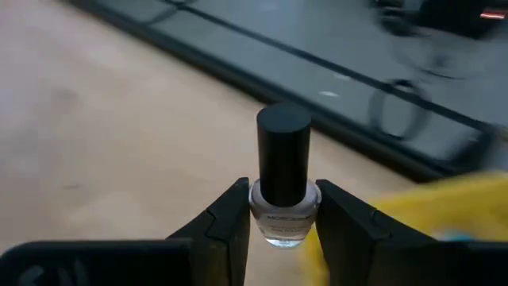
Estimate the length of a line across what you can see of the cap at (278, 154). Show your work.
True span: about 1.5 cm
Edge pixels: (259, 154), (308, 154)
Apparent span = 308 - 259 = 49 px
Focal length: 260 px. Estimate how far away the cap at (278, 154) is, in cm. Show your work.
Depth = focal length * true span / apparent span = 260 * 1.5 / 49 = 8.0 cm
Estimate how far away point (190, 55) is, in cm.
32.5
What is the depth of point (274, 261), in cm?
19.5
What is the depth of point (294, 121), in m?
0.075
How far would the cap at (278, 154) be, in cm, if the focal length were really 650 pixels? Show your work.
Depth = focal length * true span / apparent span = 650 * 1.5 / 49 = 19.9 cm
